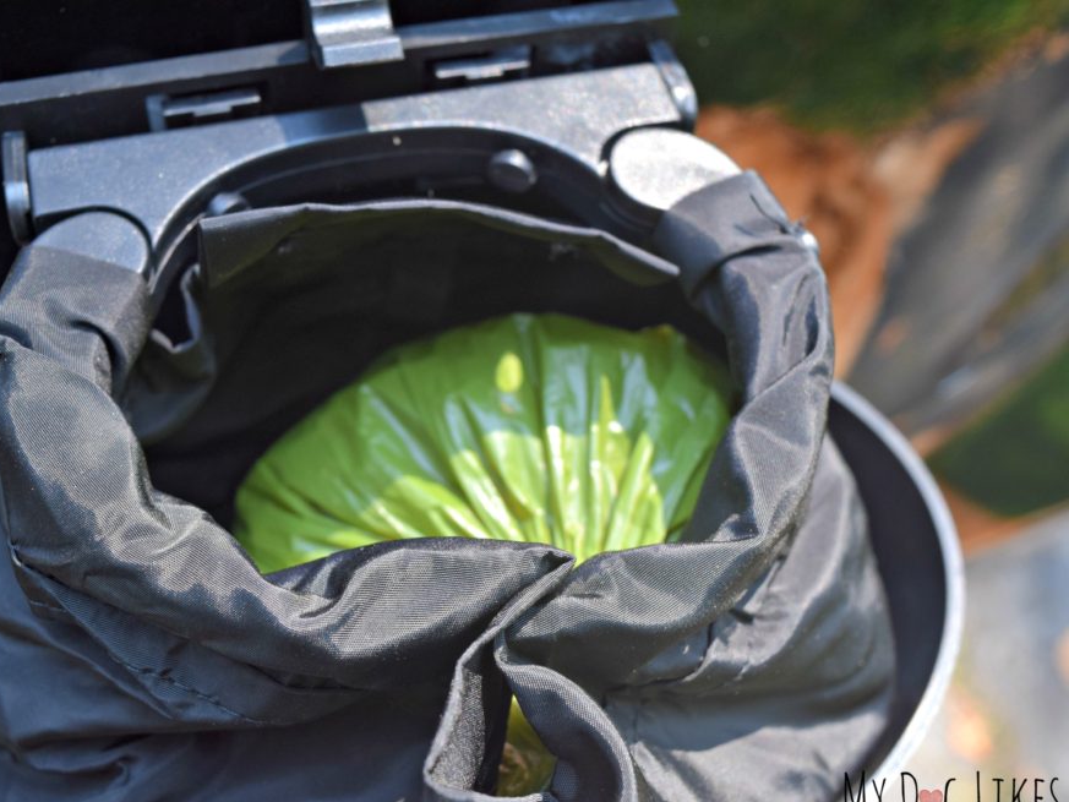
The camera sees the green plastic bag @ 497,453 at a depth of 31.1 cm.
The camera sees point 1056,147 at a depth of 39.7 cm.
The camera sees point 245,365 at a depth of 33.3 cm.
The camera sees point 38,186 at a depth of 30.1 cm.
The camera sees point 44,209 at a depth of 29.9 cm.
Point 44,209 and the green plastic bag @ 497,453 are 8.1 cm apart.
